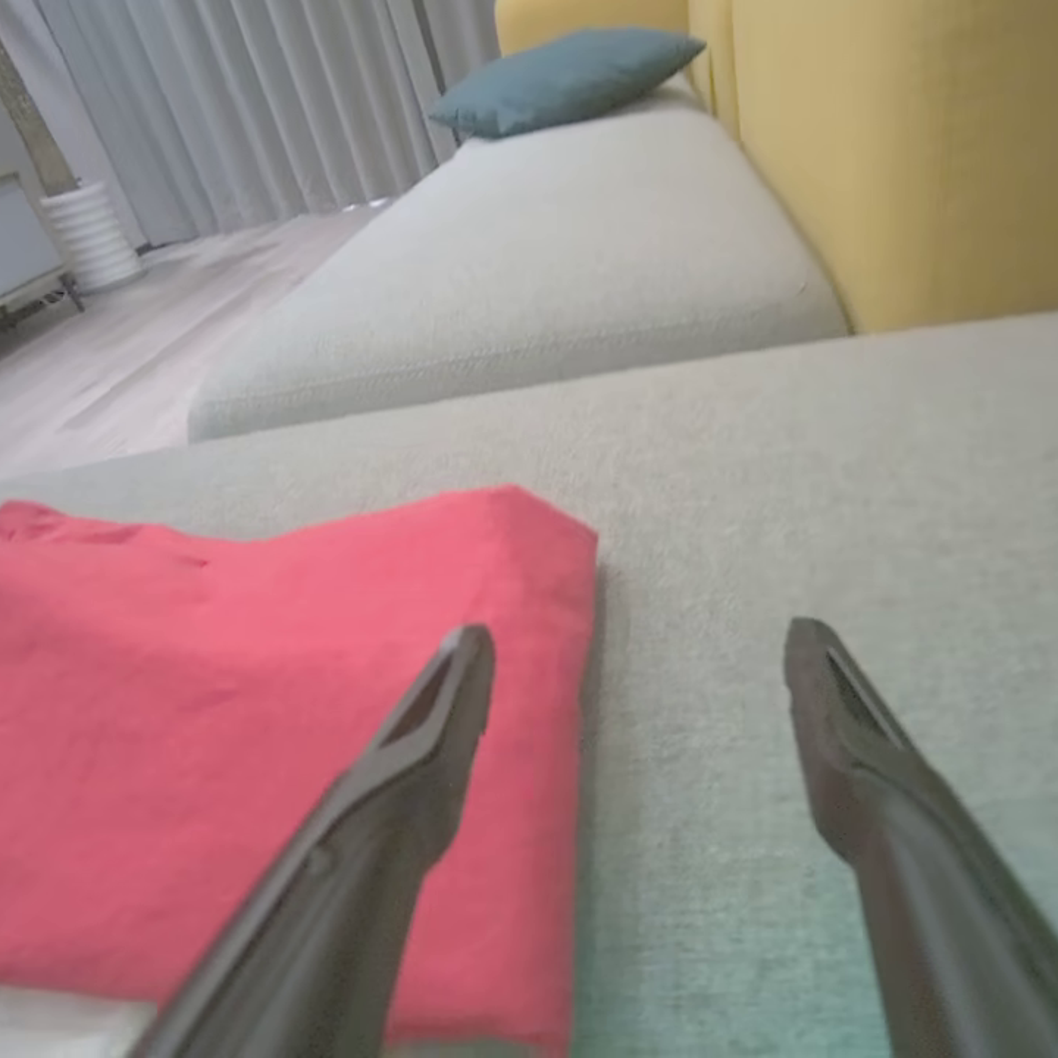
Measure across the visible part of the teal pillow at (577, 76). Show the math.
Actual span: about 53.1 cm
Edges: (446, 124), (689, 36)
Span in pixels = sqrt((689 - 446)^2 + (124 - 36)^2) = 258 px
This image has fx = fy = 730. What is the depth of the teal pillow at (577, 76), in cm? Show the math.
Depth = focal length * actual span / span in pixels = 730 * 53.1 / 258 = 150.2 cm
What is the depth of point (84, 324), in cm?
244.1
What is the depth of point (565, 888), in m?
0.14
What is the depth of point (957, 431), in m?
0.26
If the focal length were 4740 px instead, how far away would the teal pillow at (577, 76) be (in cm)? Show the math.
Depth = focal length * actual span / span in pixels = 4740 * 53.1 / 258 = 975.6 cm
